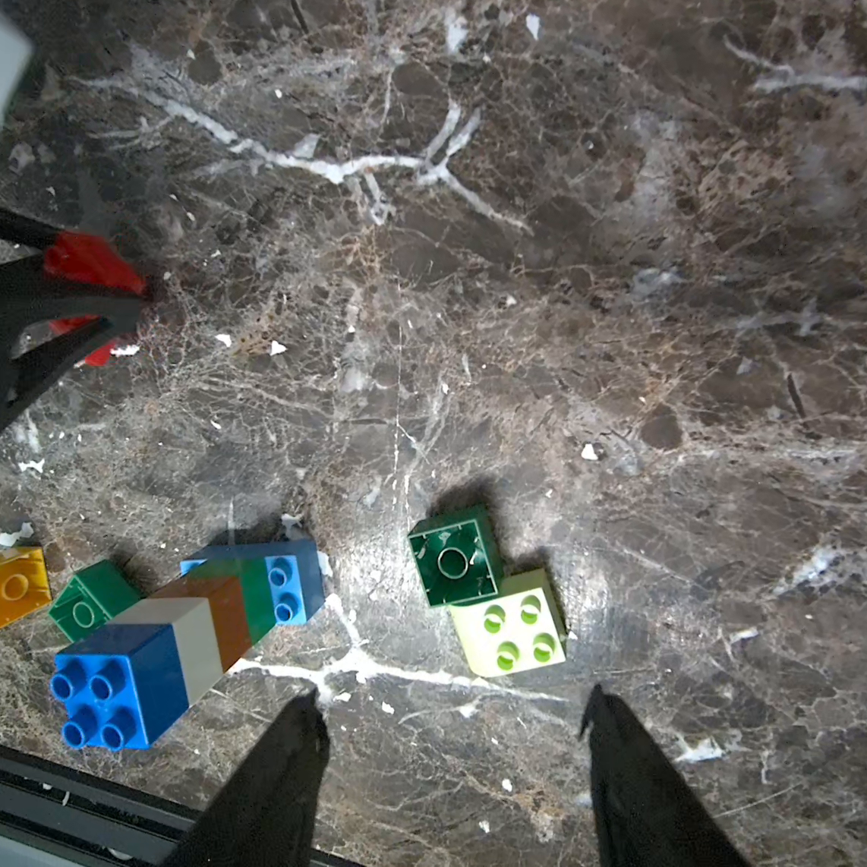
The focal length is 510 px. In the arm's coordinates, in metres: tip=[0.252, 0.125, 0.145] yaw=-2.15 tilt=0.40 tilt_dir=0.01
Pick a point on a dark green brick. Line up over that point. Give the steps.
Dark green brick: pixel (452, 542)
Going straight down, the gripper lands at: (522, 503)
Offset right in the image ≈ -0.027 m
Offset up in the image ≈ -0.012 m
Image right, in the arm's axes = (cos(yaw), sin(yaw)) = (cos(-2.15), sin(-2.15)) = (-0.547, -0.837)
Image up, in the arm's axes = (-sin(yaw), cos(yaw)) = (0.837, -0.547)
Move = offset right · image right + offset up · image up = -0.027 · (-0.547, -0.837) + (-0.012) · (0.837, -0.547) = (0.005, 0.029) m
Goal = tip + move = (0.252, 0.125) + (0.005, 0.029) = (0.257, 0.154) m
Length of the move = √(0.005² + 0.029²) = 0.029 m
Lined up before the move (within 0.02 m)? 0.029 ≥ 0.02, so no
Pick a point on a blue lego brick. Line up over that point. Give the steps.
Blue lego brick: pixel (118, 685)
Going straight down, the gripper lands at: (522, 503)
Offset right in the image ≈ -0.120 m
Offset up in the image ≈ -0.038 m
Image right, in the arm's axes = (cos(yaw), sin(yaw)) = (cos(-2.15), sin(-2.15)) = (-0.547, -0.837)
Image up, in the arm's axes = (-sin(yaw), cos(yaw)) = (0.837, -0.547)
Move = offset right · image right + offset up · image up = -0.120 · (-0.547, -0.837) + (-0.038) · (0.837, -0.547) = (0.034, 0.121) m
Goal = tip + move = (0.252, 0.125) + (0.034, 0.121) = (0.286, 0.246) m
Length of the move = √(0.034² + 0.121²) = 0.126 m
Lined up before the move (within 0.02 m)? 0.126 ≥ 0.02, so no
